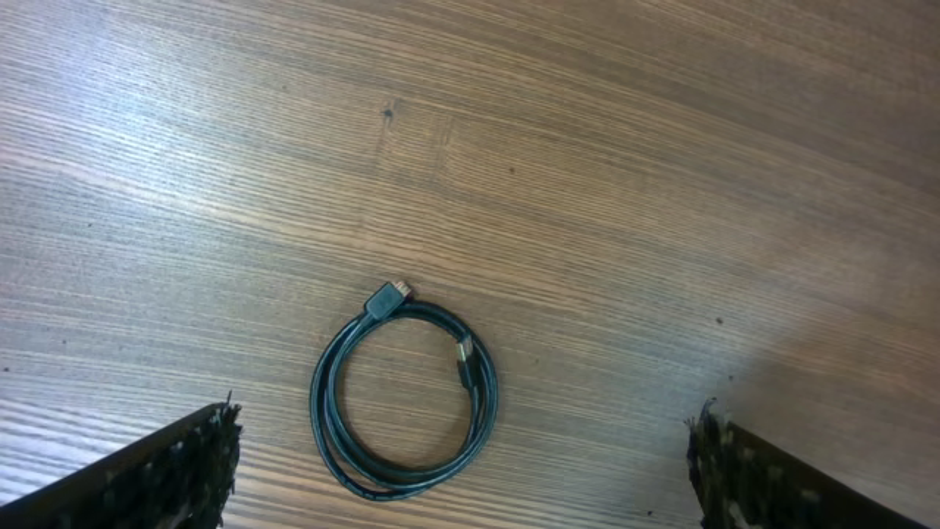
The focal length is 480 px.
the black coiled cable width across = 0.119m.
